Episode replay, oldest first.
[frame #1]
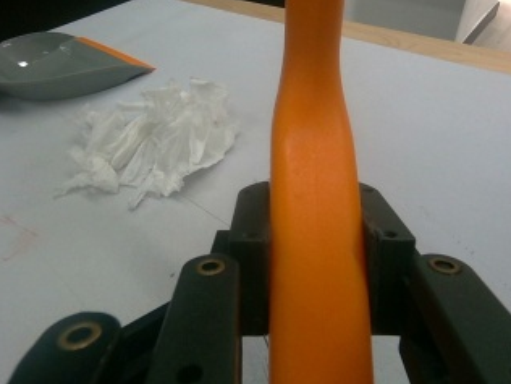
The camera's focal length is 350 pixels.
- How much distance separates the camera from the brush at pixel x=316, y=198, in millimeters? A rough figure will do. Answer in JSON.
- {"estimate_mm": 85}
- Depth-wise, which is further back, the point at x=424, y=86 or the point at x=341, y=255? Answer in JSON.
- {"estimate": "point at x=424, y=86"}
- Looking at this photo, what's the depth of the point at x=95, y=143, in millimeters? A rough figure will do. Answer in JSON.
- {"estimate_mm": 291}
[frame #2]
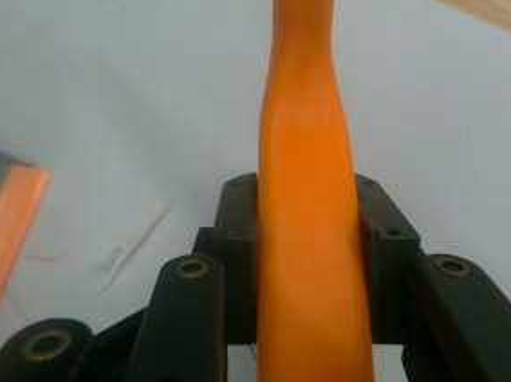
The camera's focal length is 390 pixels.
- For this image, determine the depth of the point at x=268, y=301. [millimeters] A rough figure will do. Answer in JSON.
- {"estimate_mm": 78}
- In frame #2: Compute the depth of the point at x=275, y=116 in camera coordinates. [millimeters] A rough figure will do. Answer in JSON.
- {"estimate_mm": 103}
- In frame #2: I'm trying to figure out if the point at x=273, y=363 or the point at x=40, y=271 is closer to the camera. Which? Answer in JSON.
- {"estimate": "point at x=273, y=363"}
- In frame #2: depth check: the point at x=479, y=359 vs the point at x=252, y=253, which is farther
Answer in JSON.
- {"estimate": "point at x=252, y=253"}
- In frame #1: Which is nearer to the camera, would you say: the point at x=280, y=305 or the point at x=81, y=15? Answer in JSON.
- {"estimate": "point at x=280, y=305"}
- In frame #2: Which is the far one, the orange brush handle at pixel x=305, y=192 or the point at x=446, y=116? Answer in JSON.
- {"estimate": "point at x=446, y=116"}
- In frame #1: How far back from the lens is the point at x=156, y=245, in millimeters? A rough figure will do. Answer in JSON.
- {"estimate_mm": 232}
